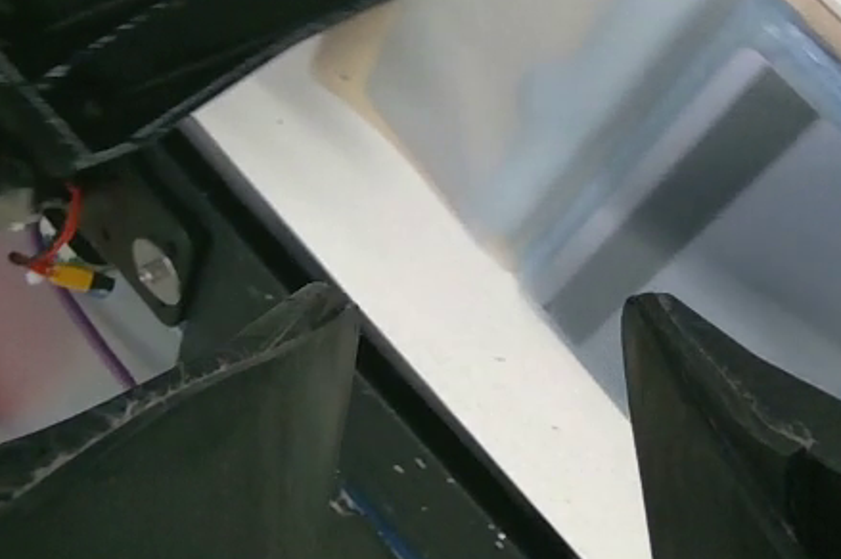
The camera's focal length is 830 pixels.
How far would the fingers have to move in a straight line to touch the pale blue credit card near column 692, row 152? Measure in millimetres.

52

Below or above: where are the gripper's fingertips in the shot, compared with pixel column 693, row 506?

above

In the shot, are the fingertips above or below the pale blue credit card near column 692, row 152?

below

